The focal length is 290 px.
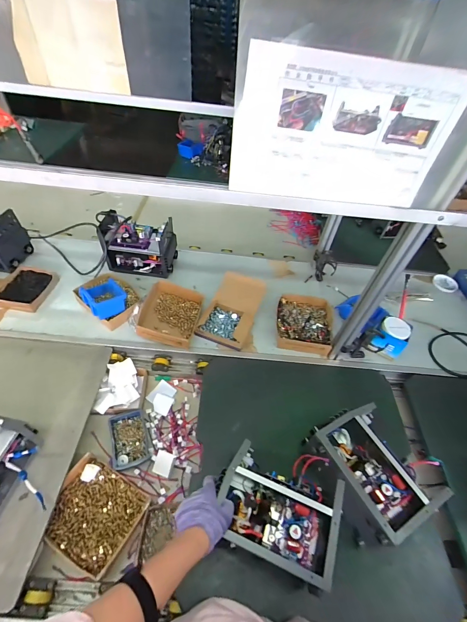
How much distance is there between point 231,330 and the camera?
3.352 ft

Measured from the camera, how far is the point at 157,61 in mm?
817

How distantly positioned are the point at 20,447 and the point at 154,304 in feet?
1.786

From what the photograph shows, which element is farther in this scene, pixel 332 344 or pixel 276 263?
pixel 276 263

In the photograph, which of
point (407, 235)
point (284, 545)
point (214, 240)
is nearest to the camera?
point (284, 545)

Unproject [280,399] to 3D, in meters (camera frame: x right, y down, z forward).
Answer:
(0.149, 0.283, 0.925)

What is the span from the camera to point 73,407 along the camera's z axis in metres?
0.835

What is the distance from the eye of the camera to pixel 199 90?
84.9cm

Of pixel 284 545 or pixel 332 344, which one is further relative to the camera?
pixel 332 344

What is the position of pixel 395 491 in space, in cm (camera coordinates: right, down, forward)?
(34.4, 38.4, 61.3)

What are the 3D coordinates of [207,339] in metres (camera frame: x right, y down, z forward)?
(-0.089, 0.100, 1.002)

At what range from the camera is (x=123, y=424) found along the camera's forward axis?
33.51 inches

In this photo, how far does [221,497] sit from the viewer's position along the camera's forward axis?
56.5 cm

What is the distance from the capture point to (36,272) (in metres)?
1.119

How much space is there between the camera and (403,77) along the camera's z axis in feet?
1.394

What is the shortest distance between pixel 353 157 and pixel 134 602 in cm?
74.6

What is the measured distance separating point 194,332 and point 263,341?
24.4 centimetres

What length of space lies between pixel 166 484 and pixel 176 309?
555 mm

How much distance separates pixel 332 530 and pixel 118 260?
108.2cm

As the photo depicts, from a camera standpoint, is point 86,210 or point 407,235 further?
point 86,210

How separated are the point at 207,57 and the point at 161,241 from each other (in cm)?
55.5

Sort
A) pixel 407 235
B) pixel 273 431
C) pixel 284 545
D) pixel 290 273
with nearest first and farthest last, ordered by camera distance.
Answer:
pixel 284 545 → pixel 407 235 → pixel 273 431 → pixel 290 273

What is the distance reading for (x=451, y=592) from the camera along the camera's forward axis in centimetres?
64.2
